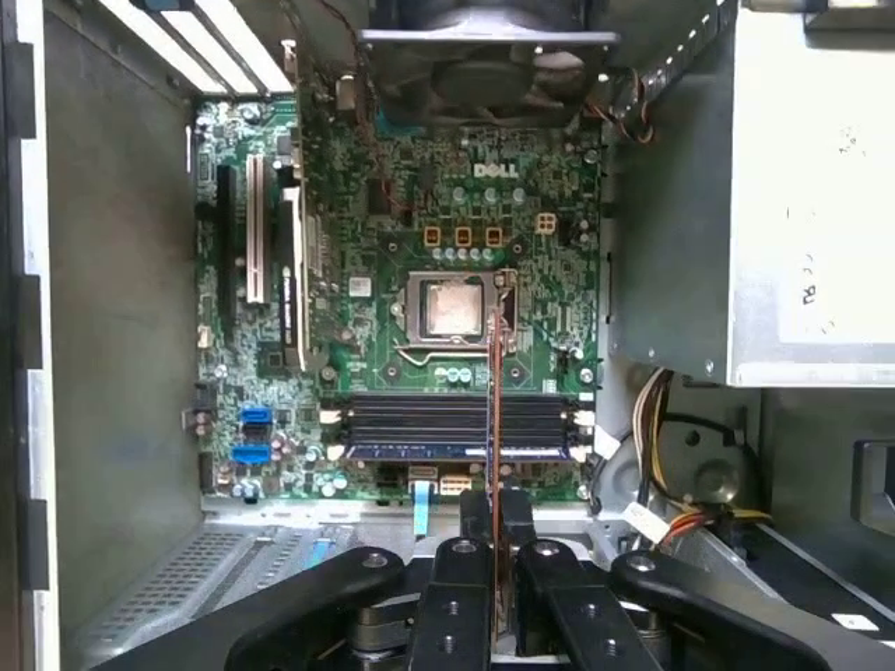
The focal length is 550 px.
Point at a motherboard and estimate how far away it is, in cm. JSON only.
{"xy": [368, 255], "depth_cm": 33.6}
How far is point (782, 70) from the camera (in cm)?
18.8
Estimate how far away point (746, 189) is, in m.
0.191
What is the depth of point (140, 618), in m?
0.244
